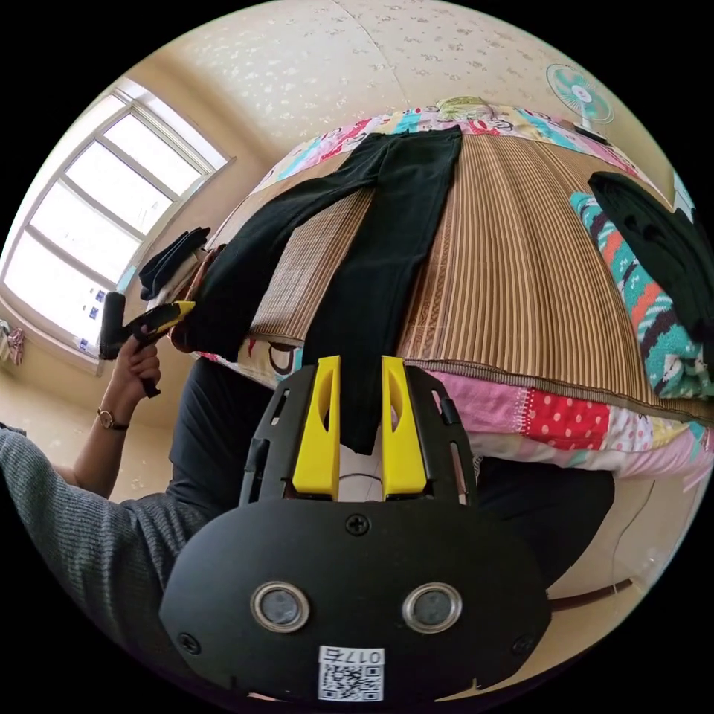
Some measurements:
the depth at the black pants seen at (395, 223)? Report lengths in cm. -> I'd say 32.1 cm.
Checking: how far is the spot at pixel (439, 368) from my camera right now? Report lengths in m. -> Looks like 0.224 m.
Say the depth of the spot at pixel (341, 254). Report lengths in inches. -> Somewhere near 13.9 in.
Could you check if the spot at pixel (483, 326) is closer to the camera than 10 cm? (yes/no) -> No
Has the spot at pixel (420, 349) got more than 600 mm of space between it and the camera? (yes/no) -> No
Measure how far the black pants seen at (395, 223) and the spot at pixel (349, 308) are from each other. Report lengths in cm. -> Roughly 19.2 cm in a straight line.
